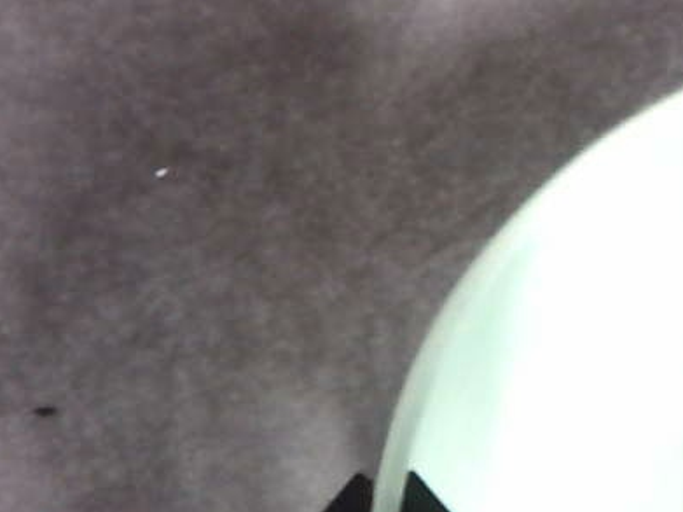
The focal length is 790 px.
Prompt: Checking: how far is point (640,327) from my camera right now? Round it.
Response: ~15 cm

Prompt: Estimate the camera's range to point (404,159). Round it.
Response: ~15 cm

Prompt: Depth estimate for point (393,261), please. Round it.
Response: ~15 cm

